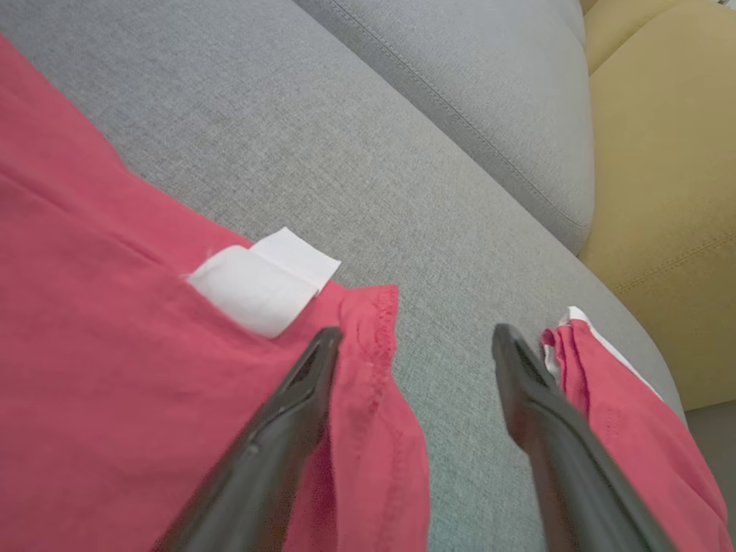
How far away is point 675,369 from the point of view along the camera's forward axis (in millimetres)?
481

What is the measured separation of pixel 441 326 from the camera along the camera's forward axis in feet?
0.618

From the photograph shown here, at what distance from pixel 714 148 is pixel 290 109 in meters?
0.557

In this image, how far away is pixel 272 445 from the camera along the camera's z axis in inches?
2.69

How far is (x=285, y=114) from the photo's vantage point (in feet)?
0.680

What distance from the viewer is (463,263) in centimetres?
22.5

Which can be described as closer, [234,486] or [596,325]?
[234,486]

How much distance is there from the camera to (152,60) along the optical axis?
7.06 inches

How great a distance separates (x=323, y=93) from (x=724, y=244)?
1.485 ft

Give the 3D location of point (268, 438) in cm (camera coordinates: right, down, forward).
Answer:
(-1.8, 3.0, 6.9)

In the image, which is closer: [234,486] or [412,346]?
[234,486]

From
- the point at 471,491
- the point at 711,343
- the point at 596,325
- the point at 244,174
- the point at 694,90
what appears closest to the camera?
the point at 471,491

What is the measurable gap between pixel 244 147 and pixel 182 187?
39 mm

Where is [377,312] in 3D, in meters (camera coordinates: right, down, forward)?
(0.003, 0.013, 0.132)

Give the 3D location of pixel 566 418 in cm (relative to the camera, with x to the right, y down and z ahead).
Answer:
(3.8, 2.7, 6.7)

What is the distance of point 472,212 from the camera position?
0.873 ft

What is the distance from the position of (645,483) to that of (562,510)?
14.3 cm

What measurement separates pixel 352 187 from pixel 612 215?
0.510m

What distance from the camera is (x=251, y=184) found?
0.171 meters

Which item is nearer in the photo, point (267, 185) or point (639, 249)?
point (267, 185)

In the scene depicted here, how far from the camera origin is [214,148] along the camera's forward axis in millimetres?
172

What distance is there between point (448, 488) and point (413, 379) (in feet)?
0.154

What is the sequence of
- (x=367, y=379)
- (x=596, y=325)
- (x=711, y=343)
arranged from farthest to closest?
(x=711, y=343) > (x=596, y=325) > (x=367, y=379)
